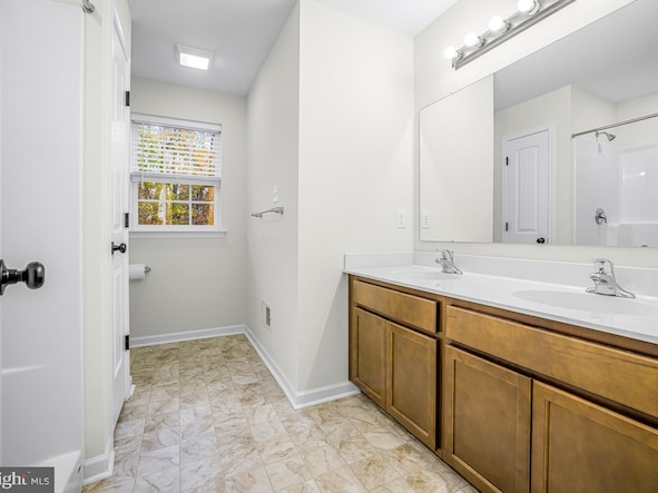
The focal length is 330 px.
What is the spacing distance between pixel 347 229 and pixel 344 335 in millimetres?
694

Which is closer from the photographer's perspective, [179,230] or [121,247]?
[121,247]

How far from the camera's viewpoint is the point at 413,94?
2331mm

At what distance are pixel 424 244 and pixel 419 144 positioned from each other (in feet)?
2.30

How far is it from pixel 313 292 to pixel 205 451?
97 centimetres

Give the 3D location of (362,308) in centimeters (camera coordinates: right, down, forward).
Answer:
(20, 38, 198)

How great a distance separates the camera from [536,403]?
102 centimetres

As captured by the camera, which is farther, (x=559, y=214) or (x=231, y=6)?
(x=231, y=6)

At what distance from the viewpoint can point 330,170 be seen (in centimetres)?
205

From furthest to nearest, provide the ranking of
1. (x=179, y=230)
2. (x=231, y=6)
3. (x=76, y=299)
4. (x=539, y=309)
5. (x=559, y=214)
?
(x=179, y=230)
(x=231, y=6)
(x=559, y=214)
(x=76, y=299)
(x=539, y=309)

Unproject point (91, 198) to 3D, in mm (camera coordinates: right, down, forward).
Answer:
(-972, -197, 1345)

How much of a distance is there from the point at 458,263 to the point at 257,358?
5.84 ft

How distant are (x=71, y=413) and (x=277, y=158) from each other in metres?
1.79

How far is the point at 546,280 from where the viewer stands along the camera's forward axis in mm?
1547

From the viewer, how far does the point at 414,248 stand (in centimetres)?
235

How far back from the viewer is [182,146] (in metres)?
3.22

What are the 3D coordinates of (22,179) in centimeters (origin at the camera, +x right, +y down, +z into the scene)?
(-105, -23, 113)

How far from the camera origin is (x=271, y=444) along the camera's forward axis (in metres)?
1.64

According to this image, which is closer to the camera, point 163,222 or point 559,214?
point 559,214

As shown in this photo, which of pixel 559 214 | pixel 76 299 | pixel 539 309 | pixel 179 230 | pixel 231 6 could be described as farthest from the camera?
pixel 179 230

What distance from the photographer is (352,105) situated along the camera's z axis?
2106mm

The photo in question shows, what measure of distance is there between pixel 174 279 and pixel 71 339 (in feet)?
6.56

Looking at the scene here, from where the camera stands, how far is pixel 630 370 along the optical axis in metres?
0.81
